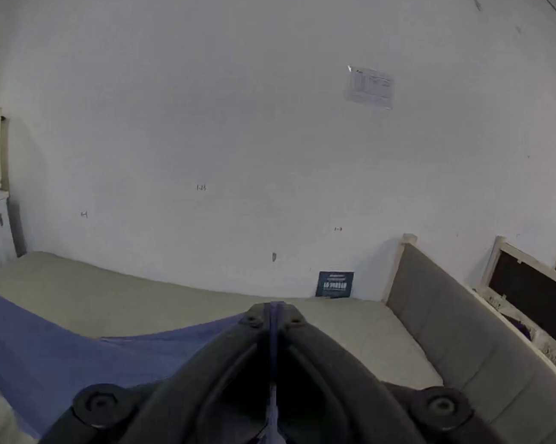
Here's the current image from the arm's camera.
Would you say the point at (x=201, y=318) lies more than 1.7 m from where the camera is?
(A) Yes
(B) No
(B)
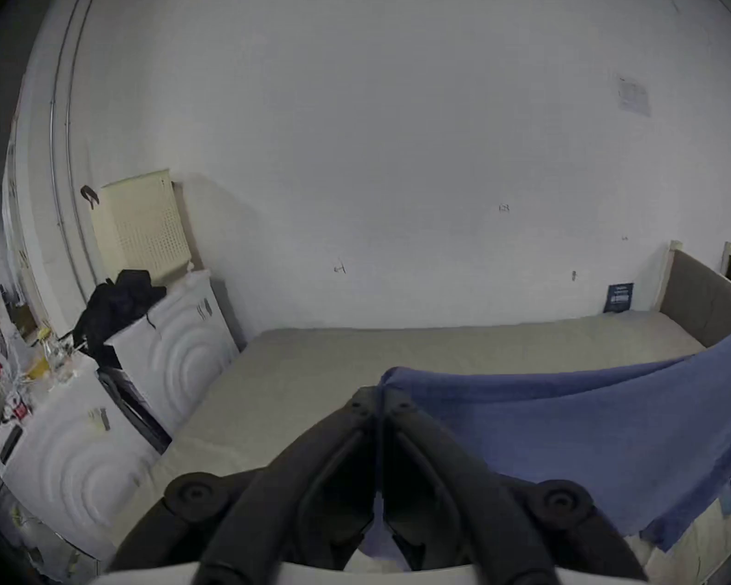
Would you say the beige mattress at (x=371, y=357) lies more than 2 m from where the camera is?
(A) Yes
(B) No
(B)
